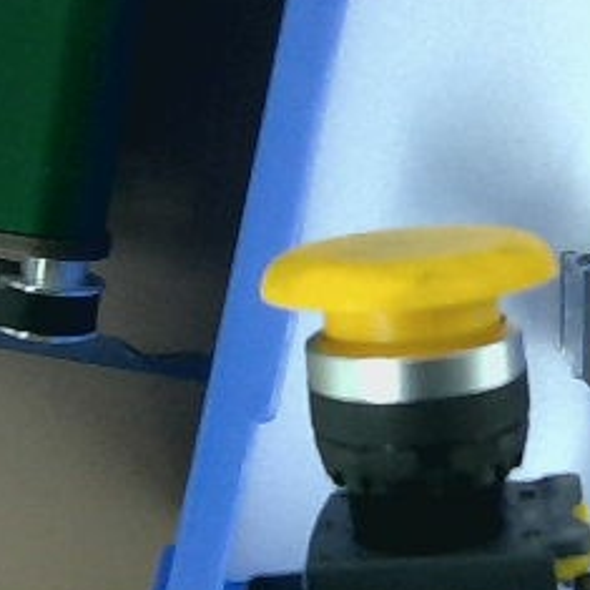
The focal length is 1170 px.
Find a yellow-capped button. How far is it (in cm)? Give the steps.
Location: (400, 292)
Endpoints: (267, 300), (535, 284)
Size in the image = √((535 − 267)² + (300 − 284)²) = 268 px
Actual size ≈ 3.6 cm
Depth = focal length × actual size / size in the image = 1170 × 3.6 / 268 = 15.7 cm
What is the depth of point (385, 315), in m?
0.151
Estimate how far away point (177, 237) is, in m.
0.375
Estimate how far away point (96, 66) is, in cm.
29.6
